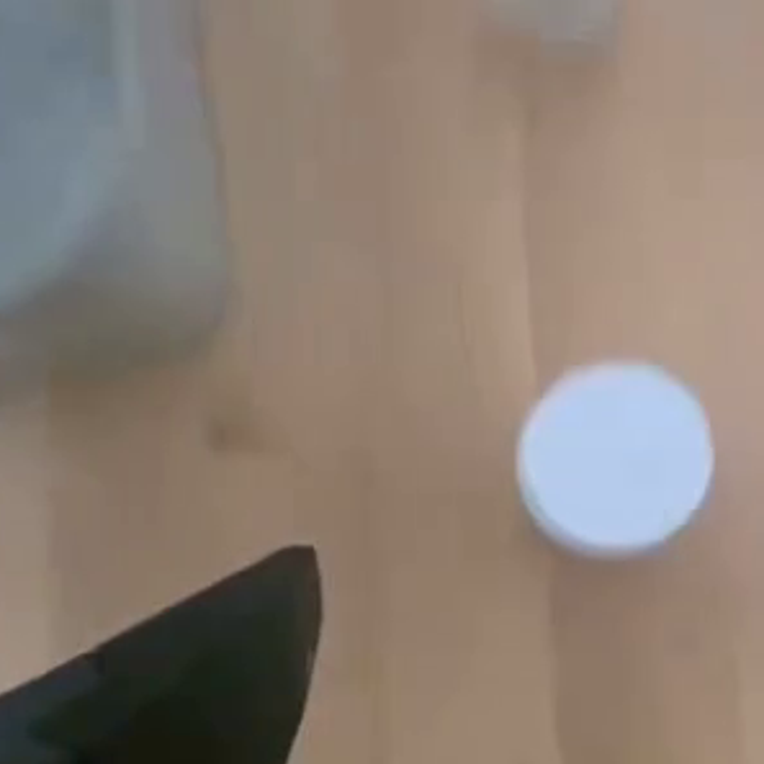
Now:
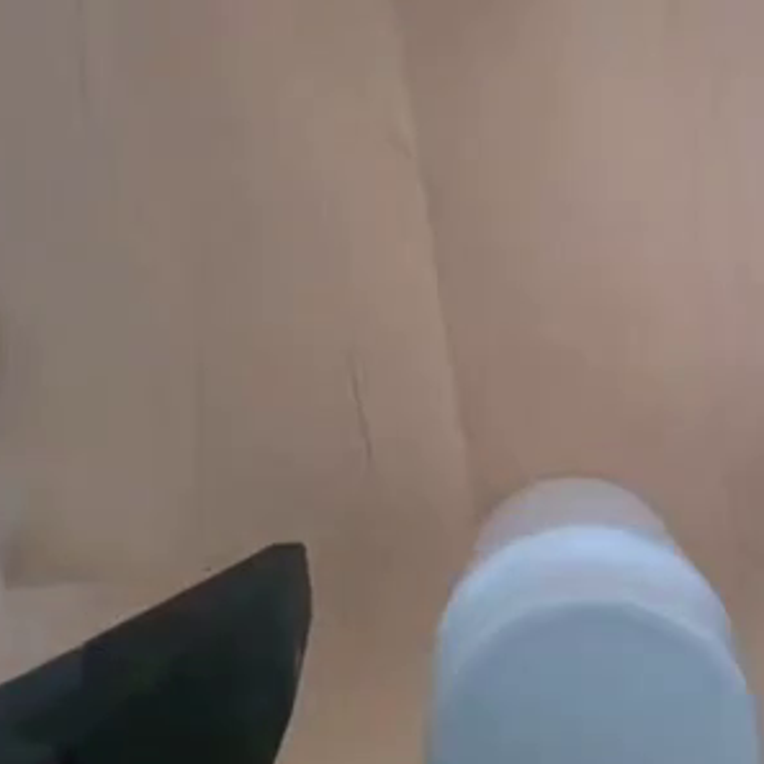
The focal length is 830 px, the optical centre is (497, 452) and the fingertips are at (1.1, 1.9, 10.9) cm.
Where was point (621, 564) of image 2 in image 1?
[650, 393]
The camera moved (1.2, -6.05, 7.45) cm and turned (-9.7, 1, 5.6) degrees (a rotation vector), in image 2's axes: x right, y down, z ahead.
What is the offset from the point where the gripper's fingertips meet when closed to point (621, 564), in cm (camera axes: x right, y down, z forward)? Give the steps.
In image 1: (650, 393)
Lens distortion: small
Corrected for the turn = (650, 393) rotated by (9.7, -1, -5.6) degrees = (626, 235)
Disparity in y = 235 − 564 = -329 px
Pixels from centre = 235 − 452 = -217 px
Depth = (focal length × move down − pixels from centre × move ahead) / disparity = (830 × (-6.05) − (-217) × 7.45) / (-329) = (-5021.5 − (-1616.65)) / (-329) = -3404.85 / (-329) = 10.3 cm
Right of the camera = (x − centre x) × depth / focal length = (621 − 497) × 10.3 / 830 = 1.5 cm
Down from the camera = (y − centre y) × depth / focal length = (564 − 452) × 10.3 / 830 = 1.4 cm
From the fingertips = (right, down, depth) − fingertips = (1.5, 1.4, 10.3) − (1.1, 1.9, 10.9) = (0.4, -0.5, -0.6) cm
Between the fingers? yes
